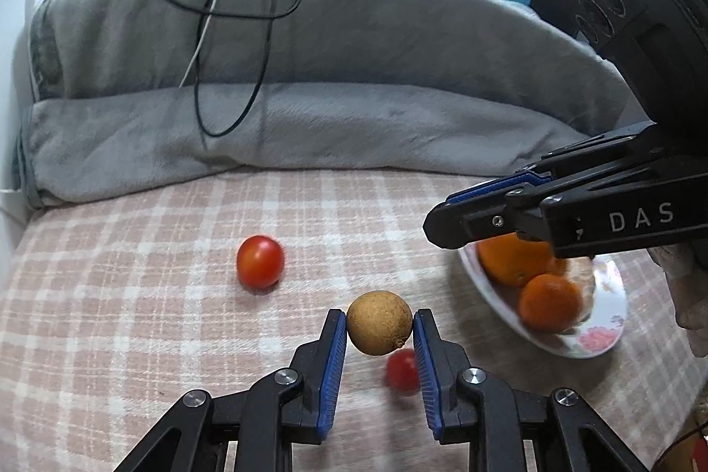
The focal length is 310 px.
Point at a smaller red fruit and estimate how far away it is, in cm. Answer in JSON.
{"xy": [402, 370], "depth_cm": 15.0}
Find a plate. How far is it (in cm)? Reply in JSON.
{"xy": [611, 302], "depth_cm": 20.8}
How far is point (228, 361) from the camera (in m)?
0.148
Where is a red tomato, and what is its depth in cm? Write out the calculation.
Position in the image: (260, 262)
Edges: (260, 234), (260, 292)
Apparent size = 292 - 234 = 58 px
Actual size ~ 3.5 cm
Depth = focal length * actual size / apparent size = 310 * 3.5 / 58 = 18.7 cm
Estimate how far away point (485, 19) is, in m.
0.249
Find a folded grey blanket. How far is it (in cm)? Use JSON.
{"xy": [286, 107], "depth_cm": 23.4}
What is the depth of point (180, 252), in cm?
18.5
